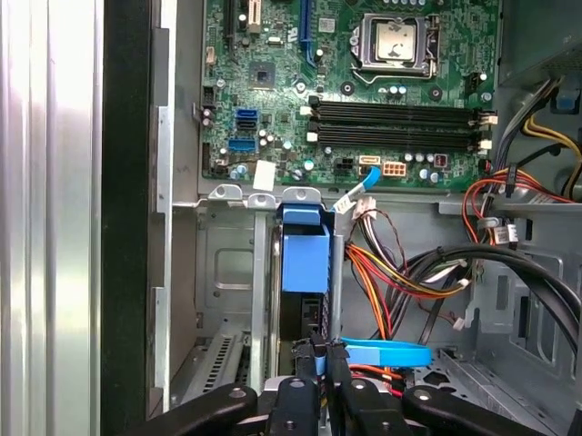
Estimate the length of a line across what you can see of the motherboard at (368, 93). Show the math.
Physical span ≈ 24.5 cm
Endpoints: (202, 89), (492, 96)
Apparent span = √((492 - 202)² + (96 - 89)²) = 290 px
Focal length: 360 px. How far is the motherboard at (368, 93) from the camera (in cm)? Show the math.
Distance = focal length × physical span / apparent span = 360 × 24.5 / 290 = 30.4 cm
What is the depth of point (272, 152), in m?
0.303
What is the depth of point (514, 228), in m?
0.270
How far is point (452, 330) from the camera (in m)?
0.330
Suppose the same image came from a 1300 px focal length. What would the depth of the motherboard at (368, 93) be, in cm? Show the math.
Distance = focal length × physical span / apparent span = 1300 × 24.5 / 290 = 109.8 cm
